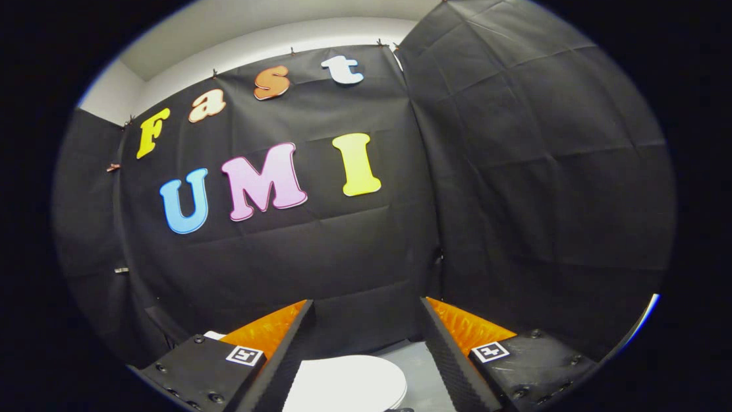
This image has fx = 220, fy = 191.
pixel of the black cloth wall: (x=335, y=252)
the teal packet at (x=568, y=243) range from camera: no teal packet in view
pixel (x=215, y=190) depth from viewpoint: 763 millimeters
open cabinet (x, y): not in the image
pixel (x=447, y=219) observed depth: 870 millimeters
